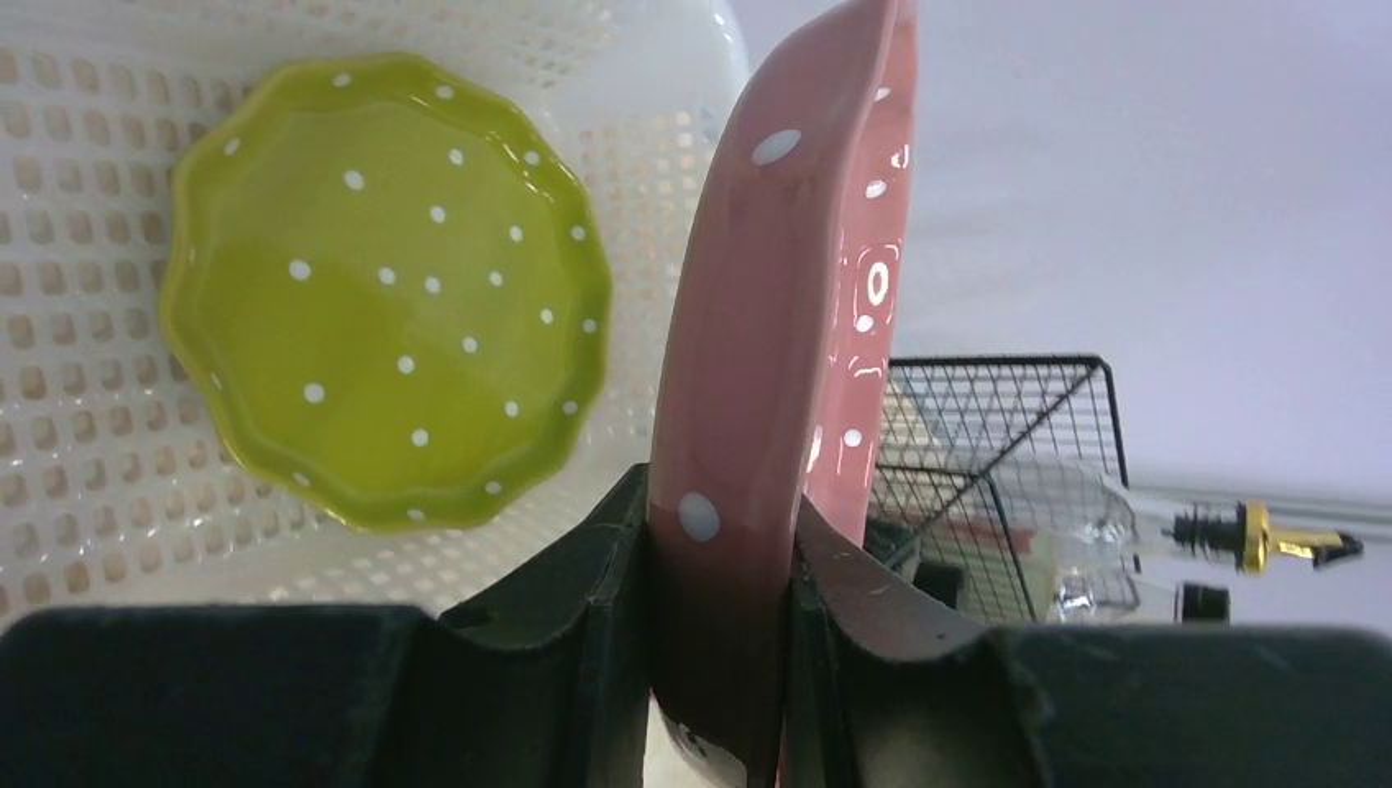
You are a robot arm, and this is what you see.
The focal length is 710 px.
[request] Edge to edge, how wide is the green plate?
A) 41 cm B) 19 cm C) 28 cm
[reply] B
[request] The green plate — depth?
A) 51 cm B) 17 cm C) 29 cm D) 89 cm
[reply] C
